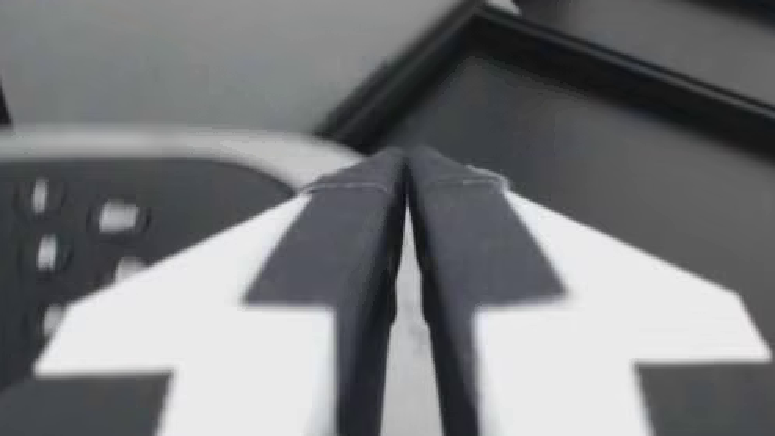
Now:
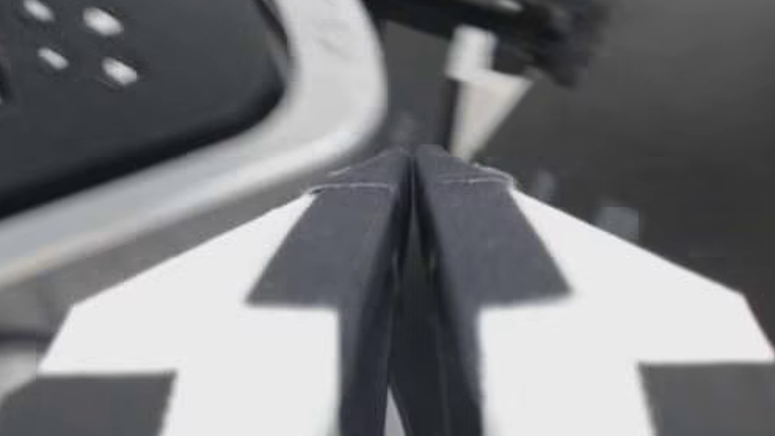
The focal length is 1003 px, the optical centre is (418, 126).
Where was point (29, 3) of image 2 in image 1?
[34, 244]
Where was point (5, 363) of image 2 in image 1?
out of view
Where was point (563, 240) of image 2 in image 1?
on the gripper
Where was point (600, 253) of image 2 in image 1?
on the gripper
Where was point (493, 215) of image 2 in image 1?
on the gripper
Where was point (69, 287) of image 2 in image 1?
out of view
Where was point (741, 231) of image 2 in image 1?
out of view
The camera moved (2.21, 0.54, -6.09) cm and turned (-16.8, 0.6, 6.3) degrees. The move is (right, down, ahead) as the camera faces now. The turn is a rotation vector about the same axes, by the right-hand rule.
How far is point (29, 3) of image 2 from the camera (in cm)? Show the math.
Match in image 1: (34, 244)
Lens distortion: small
With the camera's turn undone = (34, 244) rotated by (16.8, -0.6, -6.3) degrees = (20, -9)
Shift in y = -9 - 3 = -12 px
Pixels from centre = -9 - 126 = -135 px
Depth = (focal length × move down - pixels from centre × move ahead) / shift = (1003 × 0.54 - (-135) × (-6.09)) / (-12) = (541.62 - 822.15) / (-12) = -280.53 / (-12) = 23.4 cm
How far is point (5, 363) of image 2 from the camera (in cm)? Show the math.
Match in image 1: out of view, so can't triangulate
Depth ≈ 20.9 cm
